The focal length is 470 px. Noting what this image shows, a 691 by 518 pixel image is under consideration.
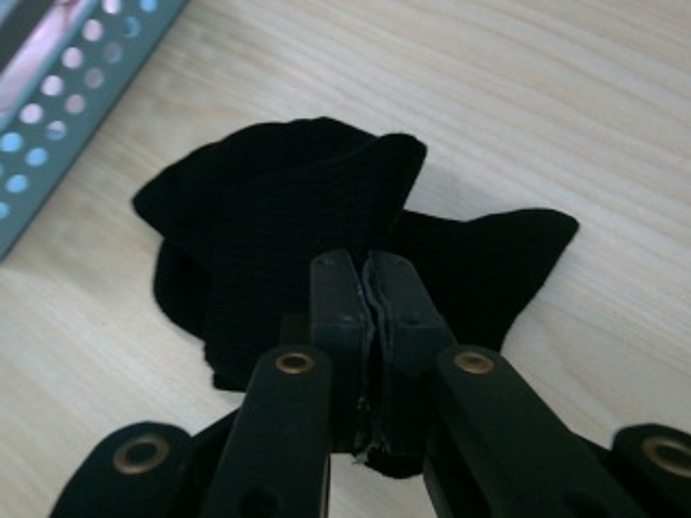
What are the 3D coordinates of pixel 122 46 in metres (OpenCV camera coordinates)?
(-0.106, -0.101, 0.215)

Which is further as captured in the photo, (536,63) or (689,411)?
(536,63)

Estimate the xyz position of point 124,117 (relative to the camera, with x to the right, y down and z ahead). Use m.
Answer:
(-0.112, -0.072, 0.230)

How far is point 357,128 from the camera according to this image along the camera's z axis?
0.710 ft

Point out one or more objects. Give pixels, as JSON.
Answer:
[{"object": "black sock", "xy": [292, 216]}]

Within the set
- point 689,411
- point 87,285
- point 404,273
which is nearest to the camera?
point 404,273

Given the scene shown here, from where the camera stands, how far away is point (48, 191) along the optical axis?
22.1cm

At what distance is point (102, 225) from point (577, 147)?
0.219 meters

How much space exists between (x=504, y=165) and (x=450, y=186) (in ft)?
0.082

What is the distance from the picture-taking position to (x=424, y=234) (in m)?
0.193

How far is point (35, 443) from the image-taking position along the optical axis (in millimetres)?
202

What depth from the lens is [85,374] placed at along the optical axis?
20.6cm

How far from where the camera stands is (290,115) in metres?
0.222

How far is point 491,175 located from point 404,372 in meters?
0.150

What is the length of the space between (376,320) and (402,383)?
1.3 centimetres

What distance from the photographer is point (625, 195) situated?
0.657 feet

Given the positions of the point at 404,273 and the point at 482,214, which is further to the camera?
the point at 482,214

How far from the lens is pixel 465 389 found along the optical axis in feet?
0.214
